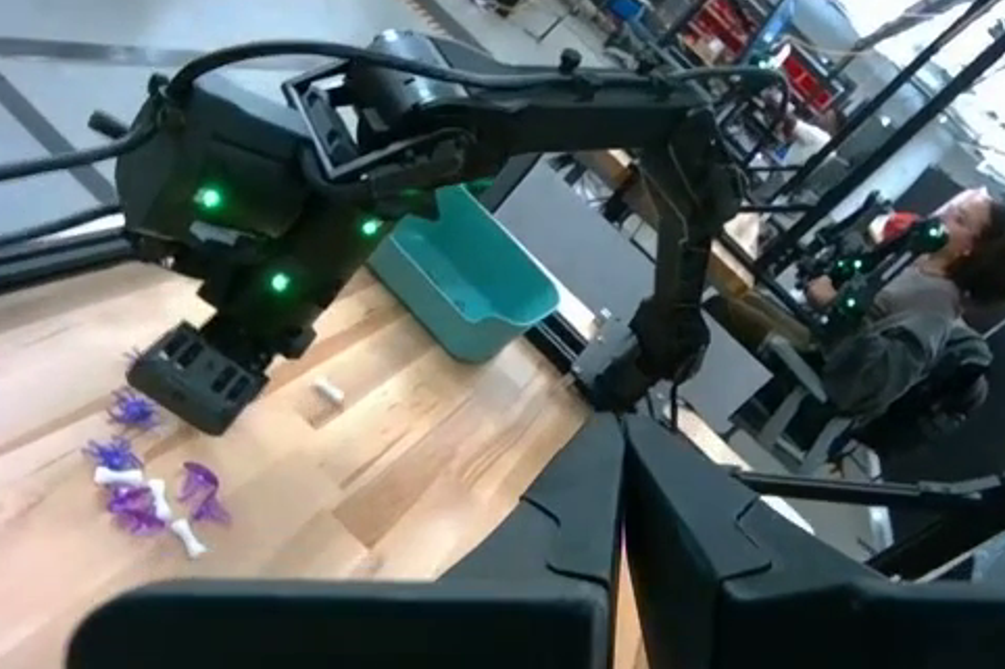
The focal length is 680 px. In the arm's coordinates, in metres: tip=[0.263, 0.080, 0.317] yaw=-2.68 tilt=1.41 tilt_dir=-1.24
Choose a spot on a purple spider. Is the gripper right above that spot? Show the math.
Purple spider: at (201, 480)
Spot straight below the gripper: below the picture
Error right in the picture ≈ -0.050 m
Error up in the picture ≈ 0.225 m
Picture right, in the arm's axes = (cos(yaw), sin(yaw)) = (cos(-2.68), sin(-2.68)) = (-0.895, -0.445)
Picture up, in the arm's axes = (-sin(yaw), cos(yaw)) = (0.445, -0.895)
Move = error right × picture right + error up × picture up = -0.050 × (-0.895, -0.445) + 0.225 × (0.445, -0.895) = (0.145, -0.179) m
Goal = tip + move = (0.263, 0.080) + (0.145, -0.179) = (0.408, -0.099) m
Length of the move = √(0.145² + (-0.179)²) = 0.230 m
Lined up (within 0.02 m)? 0.230 ≥ 0.02, so no
